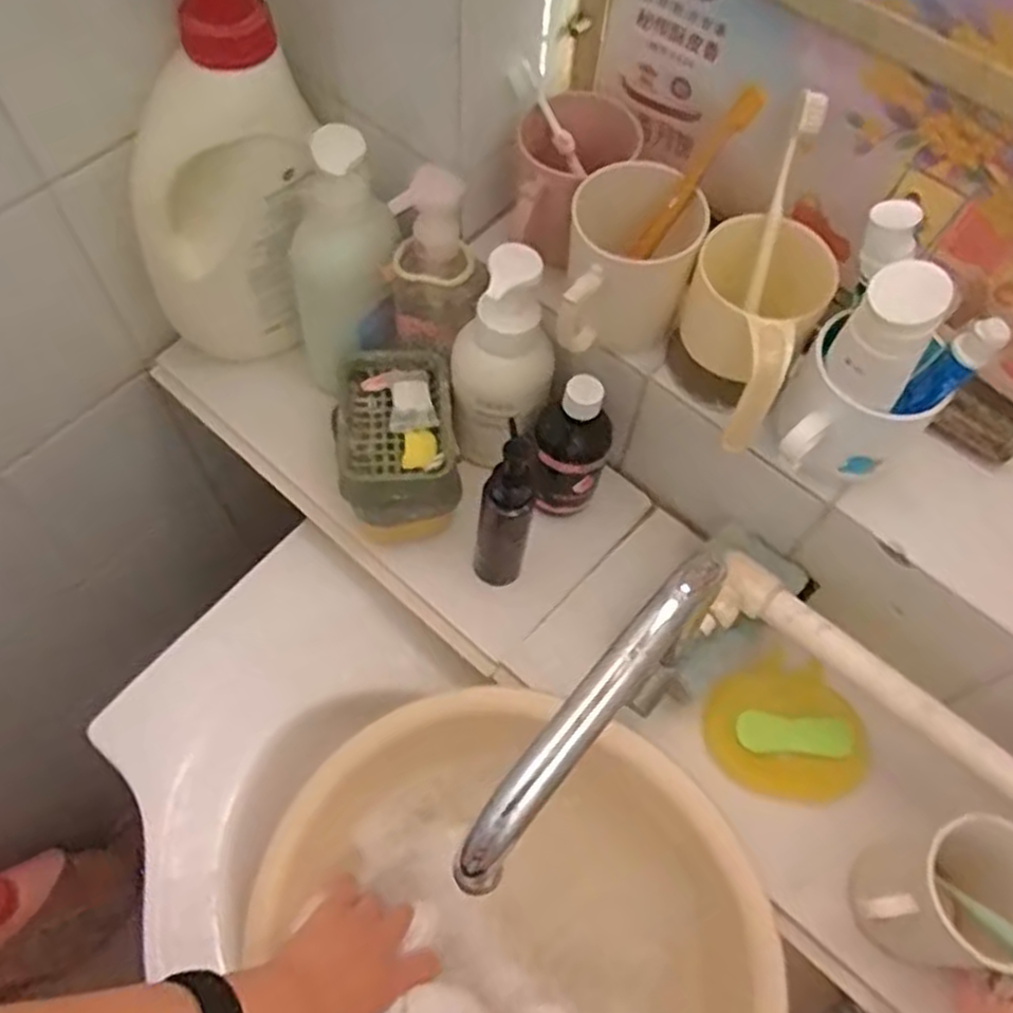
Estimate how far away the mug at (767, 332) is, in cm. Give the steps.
Endpoints: (830, 249), (722, 441)
True size ≈ 14.0 cm
Size in the image = √((830 - 722)² + (441 - 249)²) = 220 px
Focal length ≈ 820 px
Depth = focal length · true size / size in the image = 820 · 14.0 / 220 = 52.2 cm
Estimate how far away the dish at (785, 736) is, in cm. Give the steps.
Endpoints: (701, 730), (866, 730)
True size ≈ 11.5 cm
Size in the image = 866 - 701 = 165 px
Depth = focal length · true size / size in the image = 820 · 11.5 / 165 = 57.2 cm
